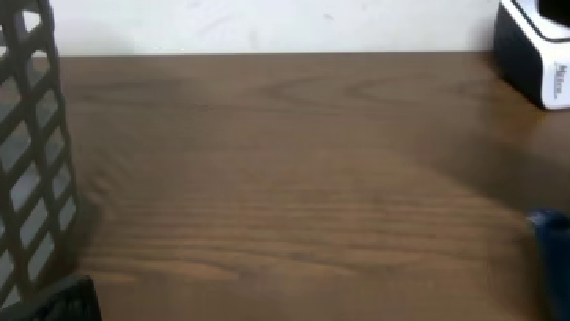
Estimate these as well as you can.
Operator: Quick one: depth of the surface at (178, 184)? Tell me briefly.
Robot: Looks like 0.417 meters.
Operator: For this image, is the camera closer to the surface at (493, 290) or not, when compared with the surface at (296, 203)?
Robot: yes
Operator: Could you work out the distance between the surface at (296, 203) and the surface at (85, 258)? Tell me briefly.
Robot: I get 0.147 meters.
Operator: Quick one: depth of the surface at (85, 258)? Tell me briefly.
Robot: I'd estimate 0.356 meters.
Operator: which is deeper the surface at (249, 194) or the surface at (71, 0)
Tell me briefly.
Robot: Probably the surface at (71, 0).
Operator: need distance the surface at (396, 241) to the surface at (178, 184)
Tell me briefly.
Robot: About 0.177 meters.
